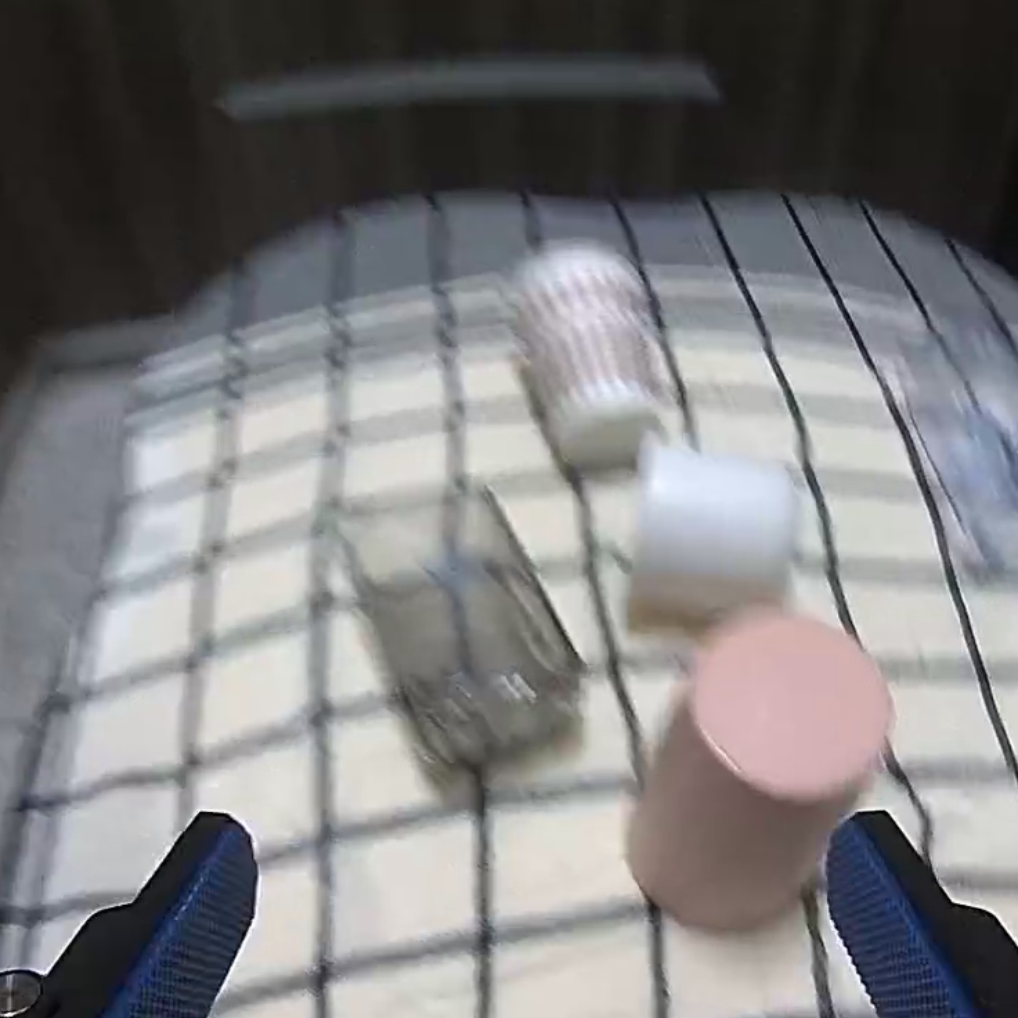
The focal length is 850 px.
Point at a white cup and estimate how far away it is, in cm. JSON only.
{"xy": [715, 523], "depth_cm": 31.2}
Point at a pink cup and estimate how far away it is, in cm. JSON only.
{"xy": [776, 735], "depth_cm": 21.0}
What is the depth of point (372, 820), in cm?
30.2
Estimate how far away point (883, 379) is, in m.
0.451
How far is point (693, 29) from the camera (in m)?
0.802
